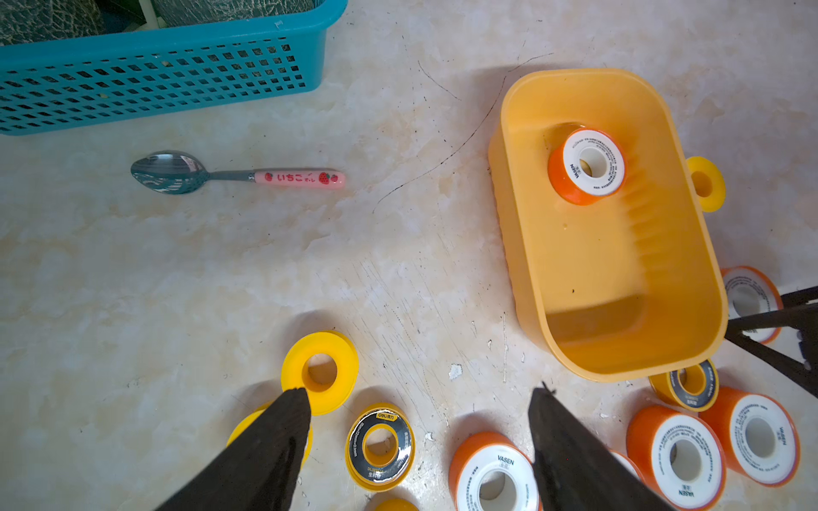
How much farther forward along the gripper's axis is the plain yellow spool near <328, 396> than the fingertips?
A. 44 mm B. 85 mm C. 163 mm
B
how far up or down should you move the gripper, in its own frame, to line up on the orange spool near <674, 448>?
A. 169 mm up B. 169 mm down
B
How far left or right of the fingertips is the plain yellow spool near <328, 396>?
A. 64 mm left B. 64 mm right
A
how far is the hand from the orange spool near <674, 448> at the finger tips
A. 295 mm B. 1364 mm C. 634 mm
A
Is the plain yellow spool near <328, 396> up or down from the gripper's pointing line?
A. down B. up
A
